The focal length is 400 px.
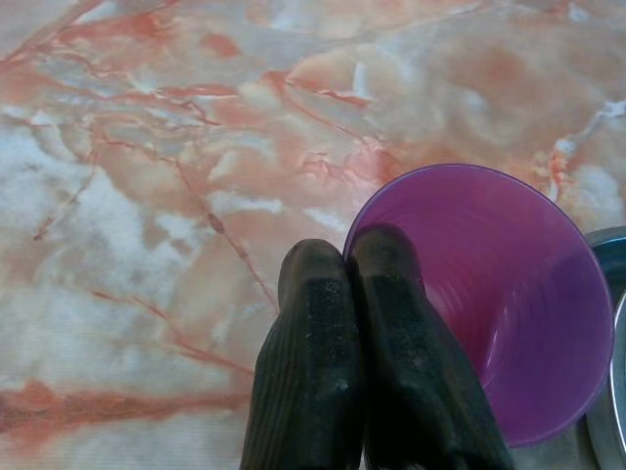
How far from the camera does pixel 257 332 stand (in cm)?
18.0

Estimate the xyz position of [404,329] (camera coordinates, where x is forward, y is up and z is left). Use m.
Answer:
(0.061, -0.015, -0.014)

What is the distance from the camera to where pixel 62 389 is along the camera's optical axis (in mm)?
163

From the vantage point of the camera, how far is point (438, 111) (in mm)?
252

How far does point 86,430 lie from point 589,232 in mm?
263

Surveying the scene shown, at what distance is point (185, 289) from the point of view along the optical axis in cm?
18.6

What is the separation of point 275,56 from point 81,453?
0.782ft

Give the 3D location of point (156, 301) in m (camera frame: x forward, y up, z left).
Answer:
(0.182, -0.030, 0.073)

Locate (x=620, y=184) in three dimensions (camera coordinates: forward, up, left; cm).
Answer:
(24.0, 3.1, -18.8)

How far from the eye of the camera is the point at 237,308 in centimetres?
18.4

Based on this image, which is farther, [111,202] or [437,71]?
[437,71]

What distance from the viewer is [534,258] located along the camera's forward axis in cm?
12.7

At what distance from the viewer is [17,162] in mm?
207

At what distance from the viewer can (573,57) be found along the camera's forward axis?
0.290 metres

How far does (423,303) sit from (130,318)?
151 mm

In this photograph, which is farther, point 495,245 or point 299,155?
point 299,155

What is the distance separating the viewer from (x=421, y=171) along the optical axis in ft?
0.389

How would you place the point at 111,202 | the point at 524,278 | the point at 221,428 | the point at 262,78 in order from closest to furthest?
the point at 524,278, the point at 221,428, the point at 111,202, the point at 262,78

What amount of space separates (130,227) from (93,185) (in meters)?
0.033

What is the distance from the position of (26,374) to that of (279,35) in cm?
24.1

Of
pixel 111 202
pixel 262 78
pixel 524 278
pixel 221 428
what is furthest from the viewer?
pixel 262 78

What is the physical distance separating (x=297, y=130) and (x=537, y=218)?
0.487ft

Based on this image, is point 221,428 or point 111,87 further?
point 111,87
